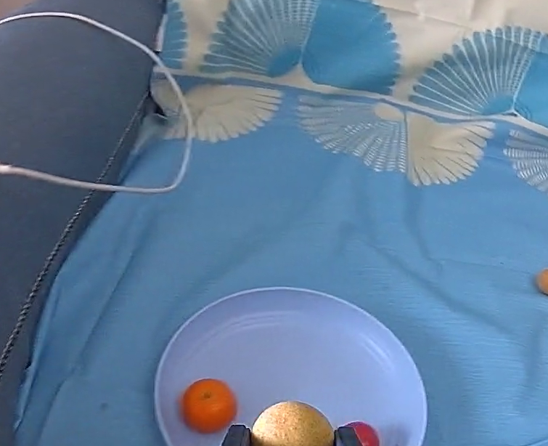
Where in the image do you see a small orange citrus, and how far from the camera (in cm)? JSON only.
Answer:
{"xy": [209, 404], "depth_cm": 33.8}

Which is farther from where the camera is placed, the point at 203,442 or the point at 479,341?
the point at 479,341

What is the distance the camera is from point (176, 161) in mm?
588

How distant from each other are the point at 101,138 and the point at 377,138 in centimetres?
32.2

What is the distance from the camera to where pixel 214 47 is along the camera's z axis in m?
0.66

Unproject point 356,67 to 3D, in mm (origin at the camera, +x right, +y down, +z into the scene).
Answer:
(104, -206, 682)

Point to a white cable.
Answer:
(189, 126)

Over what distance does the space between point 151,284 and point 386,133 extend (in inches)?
13.69

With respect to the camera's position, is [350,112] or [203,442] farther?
[350,112]

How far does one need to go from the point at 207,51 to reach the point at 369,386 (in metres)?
0.47

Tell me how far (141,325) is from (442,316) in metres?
0.26

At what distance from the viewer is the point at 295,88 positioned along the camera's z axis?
0.71 meters

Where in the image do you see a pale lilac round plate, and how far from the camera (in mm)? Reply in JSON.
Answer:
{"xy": [281, 332], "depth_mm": 417}

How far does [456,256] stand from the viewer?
0.52 m

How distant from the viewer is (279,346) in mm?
408

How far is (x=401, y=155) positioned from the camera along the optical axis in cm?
60.8

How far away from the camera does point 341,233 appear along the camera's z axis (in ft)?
1.70

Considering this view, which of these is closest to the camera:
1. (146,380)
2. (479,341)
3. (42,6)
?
(146,380)

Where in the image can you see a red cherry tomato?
(366,437)

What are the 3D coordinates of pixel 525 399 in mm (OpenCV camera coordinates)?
(208, 140, 393)

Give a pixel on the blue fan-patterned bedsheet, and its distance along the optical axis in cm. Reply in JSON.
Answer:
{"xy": [456, 230], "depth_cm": 54.9}

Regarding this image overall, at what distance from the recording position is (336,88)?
2.302ft
